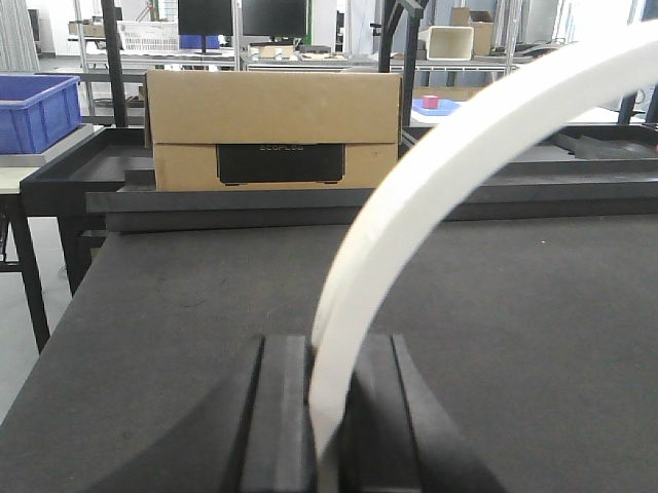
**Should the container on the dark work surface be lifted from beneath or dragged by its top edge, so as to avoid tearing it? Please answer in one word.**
Beneath

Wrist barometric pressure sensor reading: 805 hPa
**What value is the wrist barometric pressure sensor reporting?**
The wrist barometric pressure sensor is reporting 805 hPa.

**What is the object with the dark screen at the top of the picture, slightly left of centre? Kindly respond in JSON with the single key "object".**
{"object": "monitor"}

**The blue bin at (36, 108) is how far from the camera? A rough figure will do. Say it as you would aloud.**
fifty-three inches

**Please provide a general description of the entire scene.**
The photograph shows an indoor workspace with a broad dark surface in the foreground and a brown cardboard box standing towards its far side. A curved white object crosses the right side of the view, and dark gripper fingers are visible at the bottom. Further tables, a monitor and assorted containers occupy the bright background.

